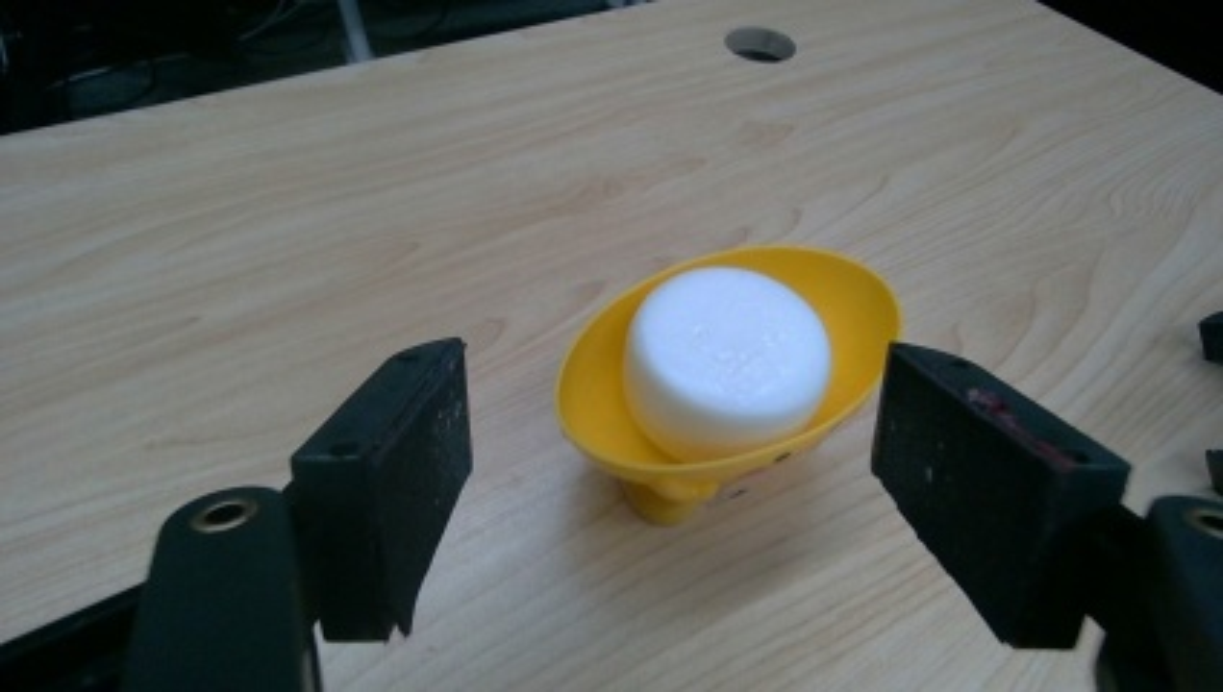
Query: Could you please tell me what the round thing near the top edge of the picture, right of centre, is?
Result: It is a round hole in the tabletop.
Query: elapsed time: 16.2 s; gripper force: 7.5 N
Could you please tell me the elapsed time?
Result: 16.2 s
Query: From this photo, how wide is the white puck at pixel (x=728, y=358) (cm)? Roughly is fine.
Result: 6 cm
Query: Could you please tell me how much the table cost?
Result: I can't tell that from the photo.
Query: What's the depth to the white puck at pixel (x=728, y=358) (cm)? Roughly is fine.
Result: 19 cm
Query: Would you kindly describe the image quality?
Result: Slightly soft and a bit dim.
